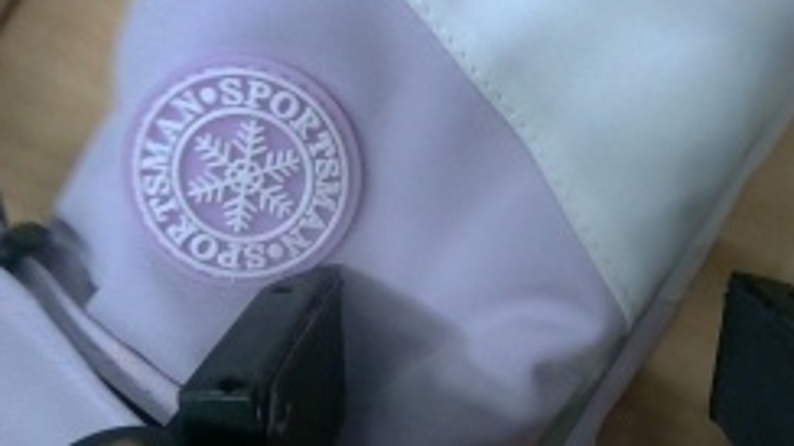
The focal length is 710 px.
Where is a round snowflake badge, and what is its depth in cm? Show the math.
Pixel: (248, 174)
Edge pixels: (128, 172), (359, 172)
Span in pixels = 359 - 128 = 231 px
Real span ≈ 3.2 cm
Distance from the camera = focal length * real span / span in pixels = 710 * 3.2 / 231 = 9.8 cm
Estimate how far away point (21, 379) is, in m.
0.087
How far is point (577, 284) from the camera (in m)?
0.096
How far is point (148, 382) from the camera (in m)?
0.091
